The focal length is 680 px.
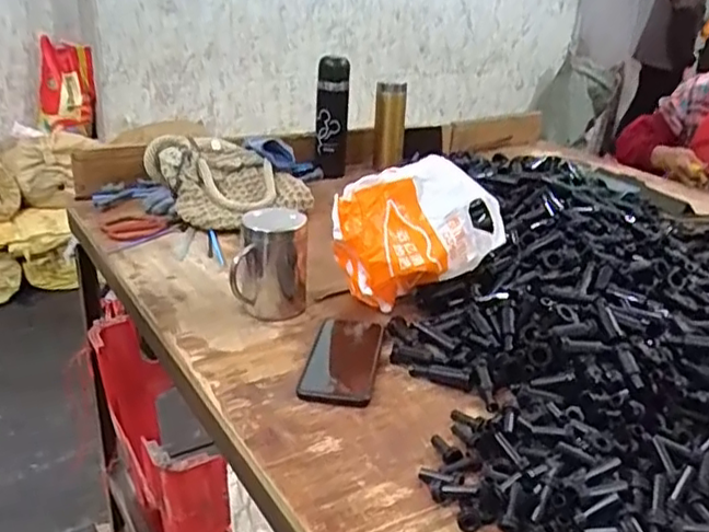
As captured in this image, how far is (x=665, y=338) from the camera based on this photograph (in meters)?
0.681

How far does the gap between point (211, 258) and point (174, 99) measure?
71.06 inches

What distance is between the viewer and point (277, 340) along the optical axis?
77.2 cm

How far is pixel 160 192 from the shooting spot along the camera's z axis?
44.38 inches

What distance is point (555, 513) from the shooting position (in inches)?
19.94

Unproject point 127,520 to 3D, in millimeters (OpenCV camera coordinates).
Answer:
(-461, 516, 1373)

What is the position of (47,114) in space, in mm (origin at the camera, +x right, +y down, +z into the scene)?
(-1135, -560, 2502)

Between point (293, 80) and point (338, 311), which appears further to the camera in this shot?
point (293, 80)

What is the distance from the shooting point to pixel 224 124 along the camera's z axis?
8.694 feet

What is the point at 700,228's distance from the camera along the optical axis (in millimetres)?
1074

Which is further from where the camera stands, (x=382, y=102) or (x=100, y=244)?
(x=382, y=102)

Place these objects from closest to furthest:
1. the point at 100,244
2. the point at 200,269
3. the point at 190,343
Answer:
the point at 190,343 < the point at 200,269 < the point at 100,244

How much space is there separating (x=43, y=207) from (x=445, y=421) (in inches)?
76.16

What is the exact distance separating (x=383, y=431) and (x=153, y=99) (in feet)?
7.016

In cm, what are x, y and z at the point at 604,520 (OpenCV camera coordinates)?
(18.4, 18.7, 49.7)

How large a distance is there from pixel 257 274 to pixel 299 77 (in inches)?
80.00

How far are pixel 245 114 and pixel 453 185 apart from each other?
194.8cm

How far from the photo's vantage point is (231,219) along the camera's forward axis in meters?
1.031

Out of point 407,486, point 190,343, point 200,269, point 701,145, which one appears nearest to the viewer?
point 407,486

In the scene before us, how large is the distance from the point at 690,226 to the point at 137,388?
0.995 m

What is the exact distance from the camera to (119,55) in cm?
229.4

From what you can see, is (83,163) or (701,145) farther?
(701,145)

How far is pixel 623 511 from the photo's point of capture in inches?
19.69
